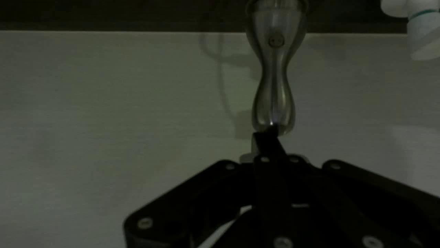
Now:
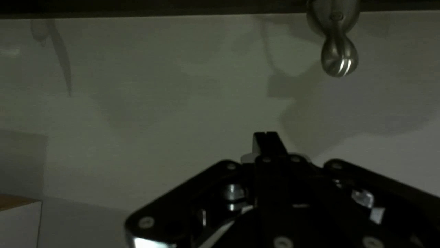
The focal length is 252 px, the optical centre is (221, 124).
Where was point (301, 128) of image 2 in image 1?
hidden
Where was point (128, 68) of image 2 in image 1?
[45, 92]
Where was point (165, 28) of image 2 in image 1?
[93, 45]
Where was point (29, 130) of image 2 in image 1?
out of view
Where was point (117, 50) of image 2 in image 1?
[32, 69]
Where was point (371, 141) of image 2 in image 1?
hidden
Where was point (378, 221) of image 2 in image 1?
on the gripper
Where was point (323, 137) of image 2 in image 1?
hidden
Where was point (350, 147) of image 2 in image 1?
hidden
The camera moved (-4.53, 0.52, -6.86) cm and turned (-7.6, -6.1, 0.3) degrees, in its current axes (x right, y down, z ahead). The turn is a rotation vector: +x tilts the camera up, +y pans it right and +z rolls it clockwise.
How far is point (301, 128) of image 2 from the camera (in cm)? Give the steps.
Same point in image 1: hidden, so can't triangulate
Depth ≈ 36.1 cm
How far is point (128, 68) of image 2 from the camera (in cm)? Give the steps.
Same point in image 1: (45, 92)
Lens distortion: small
With the camera's turn undone = (45, 92) rotated by (7.6, 6.1, -0.3) degrees = (78, 61)
Shift in x = 78 - 128 = -50 px
Pixels from centre = 78 - 221 = -143 px
Depth = (focal length * move right - pixels from centre * move ahead) / shift = (252 * (-4.53) - (-143) * (-6.86)) / (-50) = (-1141.56 - 980.98) / (-50) = -2122.54 / (-50) = 42.5 cm
